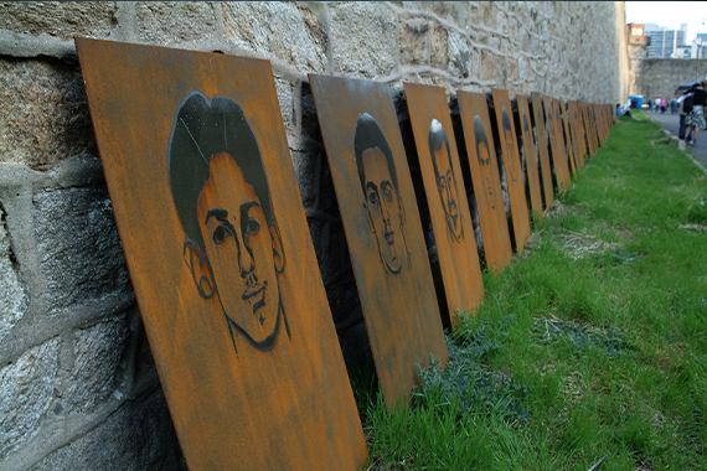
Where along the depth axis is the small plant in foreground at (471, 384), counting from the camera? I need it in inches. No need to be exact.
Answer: Around 77 in.
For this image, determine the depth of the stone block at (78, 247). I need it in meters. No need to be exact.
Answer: Around 1.34 m.
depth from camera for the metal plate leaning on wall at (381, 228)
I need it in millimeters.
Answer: Around 2089 mm.
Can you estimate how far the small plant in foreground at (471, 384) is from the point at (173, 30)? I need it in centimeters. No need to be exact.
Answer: Around 145 cm.
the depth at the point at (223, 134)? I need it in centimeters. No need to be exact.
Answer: Around 154 cm.
